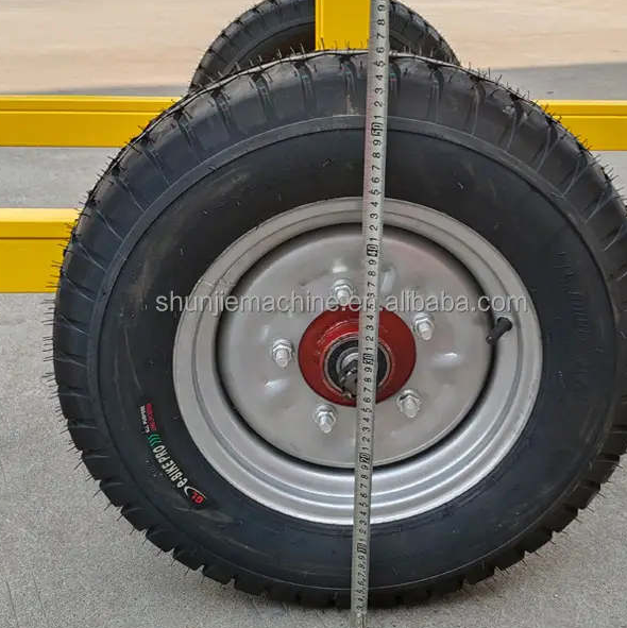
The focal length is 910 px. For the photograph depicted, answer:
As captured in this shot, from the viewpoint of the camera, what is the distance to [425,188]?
1.49 meters

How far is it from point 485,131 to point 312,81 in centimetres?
29

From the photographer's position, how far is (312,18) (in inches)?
134

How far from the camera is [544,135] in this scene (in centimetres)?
150

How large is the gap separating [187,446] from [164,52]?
7.76m

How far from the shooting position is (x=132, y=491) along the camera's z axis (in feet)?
5.39

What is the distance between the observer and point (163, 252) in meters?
1.51

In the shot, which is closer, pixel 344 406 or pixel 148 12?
pixel 344 406

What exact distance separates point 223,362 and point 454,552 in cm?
55

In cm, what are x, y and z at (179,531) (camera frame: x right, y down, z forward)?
(-25, 40, 167)

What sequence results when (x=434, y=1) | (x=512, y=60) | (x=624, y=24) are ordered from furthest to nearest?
(x=434, y=1) > (x=624, y=24) > (x=512, y=60)

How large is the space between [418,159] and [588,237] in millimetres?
317

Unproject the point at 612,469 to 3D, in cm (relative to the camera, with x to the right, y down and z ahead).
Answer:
(55, 29, 166)

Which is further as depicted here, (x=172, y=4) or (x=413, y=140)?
(x=172, y=4)

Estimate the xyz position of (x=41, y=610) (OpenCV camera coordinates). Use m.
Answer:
(-0.53, 0.58, 1.80)

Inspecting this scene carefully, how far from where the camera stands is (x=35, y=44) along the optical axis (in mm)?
9311

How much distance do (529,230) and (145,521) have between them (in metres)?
0.87

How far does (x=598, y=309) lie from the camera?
1.54 meters

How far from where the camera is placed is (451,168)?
147 cm

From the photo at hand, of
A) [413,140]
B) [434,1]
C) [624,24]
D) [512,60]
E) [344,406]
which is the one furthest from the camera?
[434,1]

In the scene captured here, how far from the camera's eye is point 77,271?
154cm

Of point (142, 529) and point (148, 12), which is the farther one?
point (148, 12)

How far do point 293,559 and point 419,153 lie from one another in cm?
77
